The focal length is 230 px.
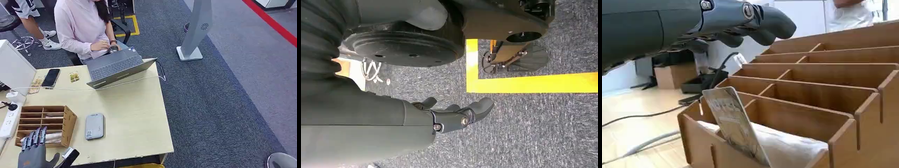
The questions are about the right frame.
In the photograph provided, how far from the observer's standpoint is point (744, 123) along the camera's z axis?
12.5cm

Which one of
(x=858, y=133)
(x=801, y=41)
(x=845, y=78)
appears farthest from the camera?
(x=801, y=41)

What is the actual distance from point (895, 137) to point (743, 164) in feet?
0.320

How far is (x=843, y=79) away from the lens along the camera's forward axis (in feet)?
0.582

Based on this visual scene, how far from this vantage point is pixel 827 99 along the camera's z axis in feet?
0.544

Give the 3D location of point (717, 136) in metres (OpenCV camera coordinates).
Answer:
(-0.027, 0.043, 0.179)

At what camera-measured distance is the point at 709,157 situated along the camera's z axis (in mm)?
202

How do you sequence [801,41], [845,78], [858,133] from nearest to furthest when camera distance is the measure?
[858,133], [845,78], [801,41]

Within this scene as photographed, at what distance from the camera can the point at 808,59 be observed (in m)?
0.228

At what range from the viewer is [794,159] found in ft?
0.450

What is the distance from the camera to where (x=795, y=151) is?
0.139 meters

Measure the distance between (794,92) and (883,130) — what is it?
0.074 m

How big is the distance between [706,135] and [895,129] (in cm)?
14.2

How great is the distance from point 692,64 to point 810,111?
4.111 ft

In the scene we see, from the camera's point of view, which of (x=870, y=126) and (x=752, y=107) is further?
(x=752, y=107)

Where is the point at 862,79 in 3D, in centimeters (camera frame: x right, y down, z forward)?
(7.9, -0.3, 16.4)

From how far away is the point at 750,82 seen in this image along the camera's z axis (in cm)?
24.8

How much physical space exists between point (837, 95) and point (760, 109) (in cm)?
7.0

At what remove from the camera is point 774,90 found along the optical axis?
21.5cm

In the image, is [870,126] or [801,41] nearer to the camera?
[870,126]

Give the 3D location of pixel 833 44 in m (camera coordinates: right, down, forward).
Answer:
(0.081, -0.039, 0.228)
